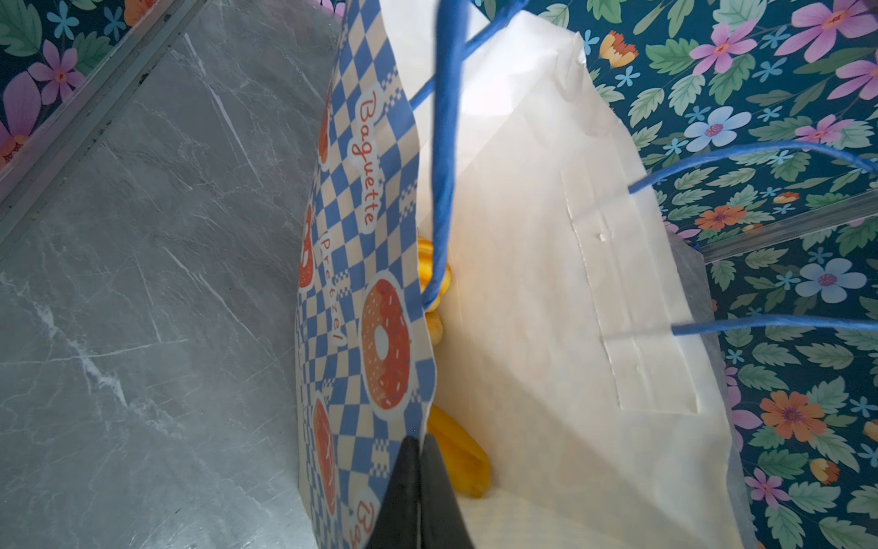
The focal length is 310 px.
How much lateral travel brings the tool tip in line with the paper bag at (586, 399)? Answer in a sentence.
Lining my fingers up with the paper bag at (586, 399) takes a sideways move of 0.106 m right.
How far is it, along the gripper's heading, from the fingertips to the paper bag at (586, 399)? Answer in a sentence.
In the pointing direction, the distance still to close between the jaws and the paper bag at (586, 399) is 0.079 m.
